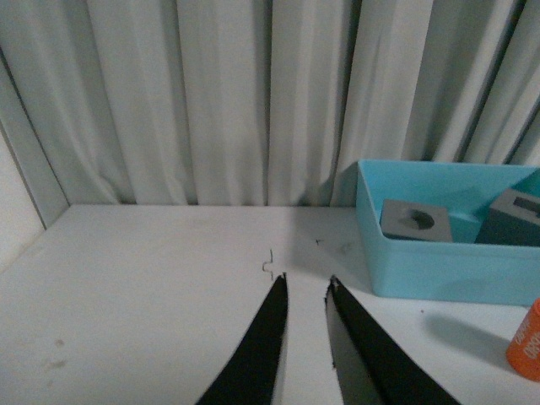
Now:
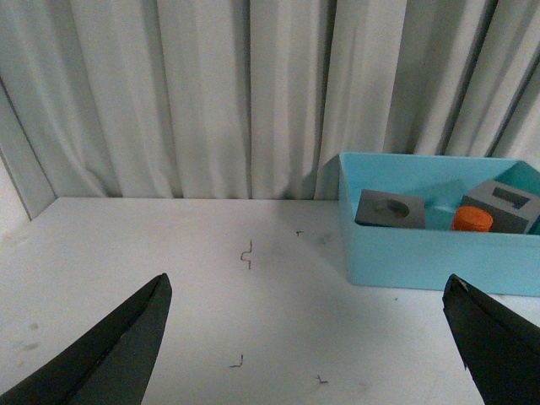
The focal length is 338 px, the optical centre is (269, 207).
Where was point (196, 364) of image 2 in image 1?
hidden
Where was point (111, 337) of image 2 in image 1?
on the gripper
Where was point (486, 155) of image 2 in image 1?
[505, 161]
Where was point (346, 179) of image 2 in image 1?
[368, 188]
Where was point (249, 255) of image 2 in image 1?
[270, 265]
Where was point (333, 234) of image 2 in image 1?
[353, 242]
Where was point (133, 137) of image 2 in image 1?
[149, 144]
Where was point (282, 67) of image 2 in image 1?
[303, 74]
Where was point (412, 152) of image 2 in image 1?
[431, 158]
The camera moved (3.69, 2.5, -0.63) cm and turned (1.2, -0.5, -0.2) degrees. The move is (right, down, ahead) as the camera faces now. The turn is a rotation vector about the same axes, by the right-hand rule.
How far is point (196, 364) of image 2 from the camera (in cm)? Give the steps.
Match in image 1: hidden, so can't triangulate
Depth ≈ 36.3 cm
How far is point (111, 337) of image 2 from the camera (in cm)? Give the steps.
Match in image 1: it moves with the camera, so can't triangulate
Depth ≈ 7.2 cm
